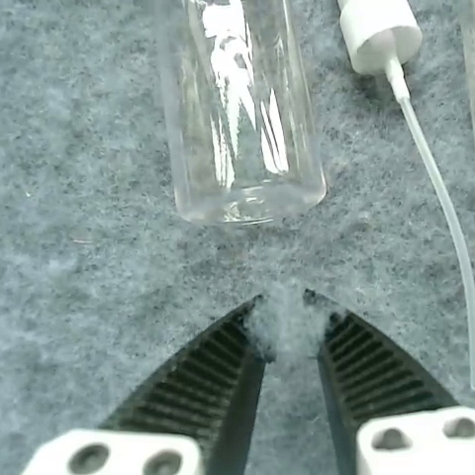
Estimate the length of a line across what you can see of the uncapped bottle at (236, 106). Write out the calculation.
True size ≈ 4.9 cm
Edge pixels: (165, 116), (308, 98)
Size in the image = √((308 - 165)² + (116 - 98)²) = 144 px
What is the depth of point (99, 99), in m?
0.15
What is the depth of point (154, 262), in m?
0.14
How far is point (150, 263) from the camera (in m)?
0.14
